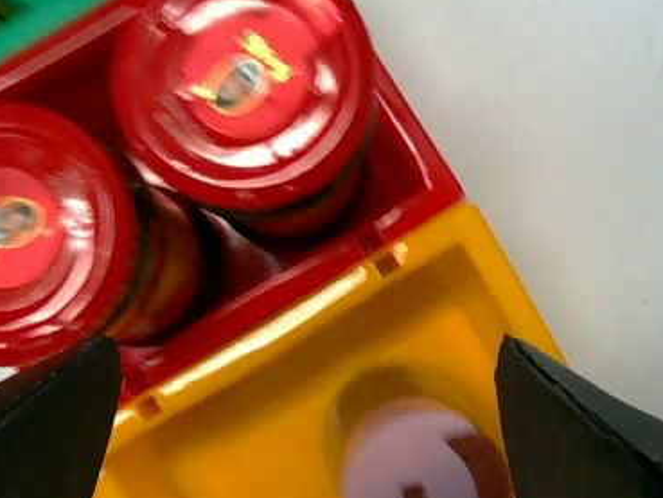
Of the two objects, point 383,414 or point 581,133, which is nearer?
point 383,414

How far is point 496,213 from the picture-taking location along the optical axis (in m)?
0.31

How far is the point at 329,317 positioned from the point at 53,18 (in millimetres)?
138

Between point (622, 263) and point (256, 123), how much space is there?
197mm

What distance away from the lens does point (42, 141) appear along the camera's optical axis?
0.575 feet

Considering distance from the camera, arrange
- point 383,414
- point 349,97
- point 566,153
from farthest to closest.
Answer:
point 566,153, point 383,414, point 349,97

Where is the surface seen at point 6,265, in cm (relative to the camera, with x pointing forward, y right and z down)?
(17.1, -7.9, 0.4)

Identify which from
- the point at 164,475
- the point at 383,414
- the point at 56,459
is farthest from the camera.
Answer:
the point at 164,475

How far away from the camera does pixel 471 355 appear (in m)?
0.30

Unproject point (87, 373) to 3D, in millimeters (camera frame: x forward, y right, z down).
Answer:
(132, -46, 23)

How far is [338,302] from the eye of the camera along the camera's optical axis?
0.744 feet

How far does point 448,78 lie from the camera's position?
0.31m

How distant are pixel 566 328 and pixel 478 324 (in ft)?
0.15

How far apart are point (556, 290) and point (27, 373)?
0.23 metres

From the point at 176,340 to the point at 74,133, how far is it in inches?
3.24

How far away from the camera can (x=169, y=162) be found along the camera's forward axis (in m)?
0.17

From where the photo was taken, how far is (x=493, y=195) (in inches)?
12.09

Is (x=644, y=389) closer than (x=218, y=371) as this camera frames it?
No

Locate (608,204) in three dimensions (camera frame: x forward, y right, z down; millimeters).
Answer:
(305, 120, -19)

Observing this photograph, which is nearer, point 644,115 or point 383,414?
point 383,414

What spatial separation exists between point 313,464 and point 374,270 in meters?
0.11

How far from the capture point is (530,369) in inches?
4.93

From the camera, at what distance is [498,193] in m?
0.31
